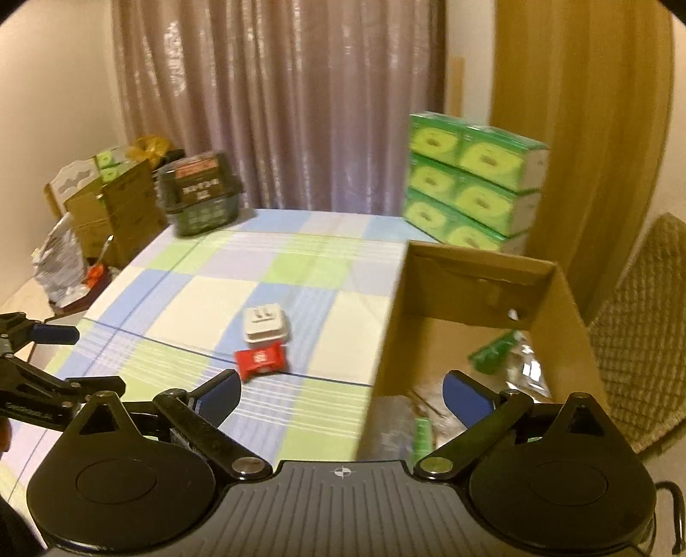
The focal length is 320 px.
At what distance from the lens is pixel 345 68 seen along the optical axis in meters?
1.177

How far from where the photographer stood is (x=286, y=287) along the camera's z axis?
541 millimetres

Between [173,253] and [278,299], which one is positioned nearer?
[278,299]

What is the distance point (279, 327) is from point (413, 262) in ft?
0.660

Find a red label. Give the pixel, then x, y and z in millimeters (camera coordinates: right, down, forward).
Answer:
(197, 168), at (-313, -279, 605)

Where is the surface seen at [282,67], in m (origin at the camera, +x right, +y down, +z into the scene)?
(-0.276, -1.070, 1.197)

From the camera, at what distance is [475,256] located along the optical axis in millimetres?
383

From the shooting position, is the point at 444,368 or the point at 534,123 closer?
the point at 444,368

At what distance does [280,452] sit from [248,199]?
4.977 feet

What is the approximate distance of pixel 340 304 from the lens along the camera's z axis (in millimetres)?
506

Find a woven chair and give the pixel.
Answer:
(643,325)

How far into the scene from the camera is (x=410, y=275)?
431 millimetres

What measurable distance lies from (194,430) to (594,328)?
3.121 ft

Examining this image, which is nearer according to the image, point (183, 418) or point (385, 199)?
point (183, 418)

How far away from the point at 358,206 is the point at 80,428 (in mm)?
1650

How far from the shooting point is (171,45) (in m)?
1.111

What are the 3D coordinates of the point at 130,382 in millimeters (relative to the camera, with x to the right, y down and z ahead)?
(-312, 126, 389)

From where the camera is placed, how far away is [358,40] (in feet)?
3.519

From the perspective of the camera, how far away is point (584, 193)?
0.566 metres
